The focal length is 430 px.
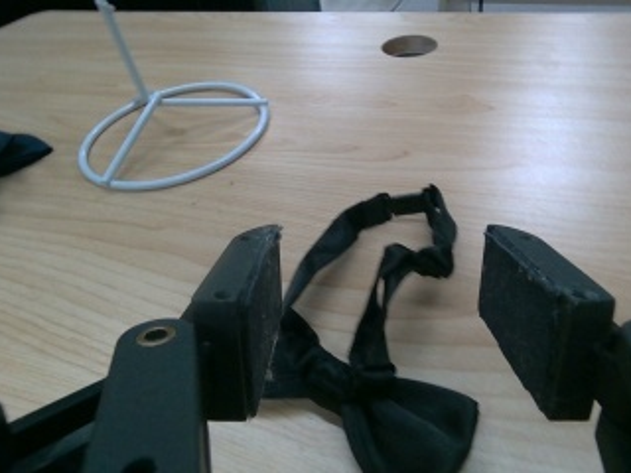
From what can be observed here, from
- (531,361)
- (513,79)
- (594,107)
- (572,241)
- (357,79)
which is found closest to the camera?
(531,361)

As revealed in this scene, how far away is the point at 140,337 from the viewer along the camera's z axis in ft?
0.228

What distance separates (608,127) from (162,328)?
289mm

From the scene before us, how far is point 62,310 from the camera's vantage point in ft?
0.713

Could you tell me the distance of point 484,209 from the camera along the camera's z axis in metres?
0.220

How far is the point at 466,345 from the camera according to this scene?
0.168m

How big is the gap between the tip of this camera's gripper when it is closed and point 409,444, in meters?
0.068

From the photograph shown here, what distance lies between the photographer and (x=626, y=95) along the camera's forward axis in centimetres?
27.4

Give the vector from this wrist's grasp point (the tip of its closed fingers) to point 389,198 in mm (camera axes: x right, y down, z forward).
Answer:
(21, -26, 108)

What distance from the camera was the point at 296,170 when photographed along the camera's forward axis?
0.269m

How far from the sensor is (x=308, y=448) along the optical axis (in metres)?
0.150

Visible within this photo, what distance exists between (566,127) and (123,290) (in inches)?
10.84

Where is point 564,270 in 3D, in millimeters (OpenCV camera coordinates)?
(46, 6, 75)

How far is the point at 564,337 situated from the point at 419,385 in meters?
0.092

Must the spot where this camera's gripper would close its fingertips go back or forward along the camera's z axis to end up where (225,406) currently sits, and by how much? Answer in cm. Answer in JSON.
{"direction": "back", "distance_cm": 3.5}

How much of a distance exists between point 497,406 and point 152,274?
6.74 inches

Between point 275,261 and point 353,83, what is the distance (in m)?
0.274

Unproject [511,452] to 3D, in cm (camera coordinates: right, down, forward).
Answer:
(6.6, 7.3, 13.9)

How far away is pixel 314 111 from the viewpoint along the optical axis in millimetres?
318

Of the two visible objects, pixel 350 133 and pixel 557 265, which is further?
pixel 350 133

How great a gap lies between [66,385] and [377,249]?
0.488 feet

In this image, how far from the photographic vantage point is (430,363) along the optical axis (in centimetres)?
16.6

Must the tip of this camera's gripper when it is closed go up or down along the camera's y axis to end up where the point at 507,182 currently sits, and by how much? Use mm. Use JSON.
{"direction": "up", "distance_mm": 37}

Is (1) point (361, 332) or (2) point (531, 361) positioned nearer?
(2) point (531, 361)

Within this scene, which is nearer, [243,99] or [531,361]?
[531,361]

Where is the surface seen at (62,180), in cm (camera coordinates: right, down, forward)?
(-17.0, -3.8, 30.1)

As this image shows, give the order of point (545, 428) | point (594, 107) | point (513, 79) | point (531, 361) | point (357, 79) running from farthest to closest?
point (357, 79), point (513, 79), point (594, 107), point (545, 428), point (531, 361)
